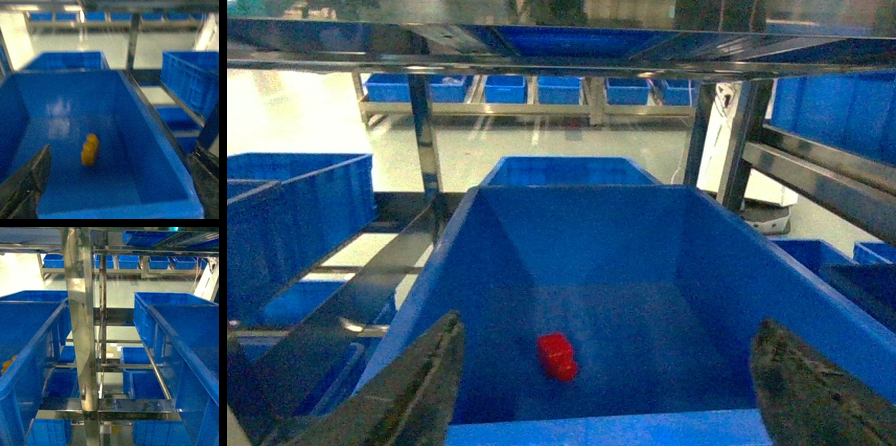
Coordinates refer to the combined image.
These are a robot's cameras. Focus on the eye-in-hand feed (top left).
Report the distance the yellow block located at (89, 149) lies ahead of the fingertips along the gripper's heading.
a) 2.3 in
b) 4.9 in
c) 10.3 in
c
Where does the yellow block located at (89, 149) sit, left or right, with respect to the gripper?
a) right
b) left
b
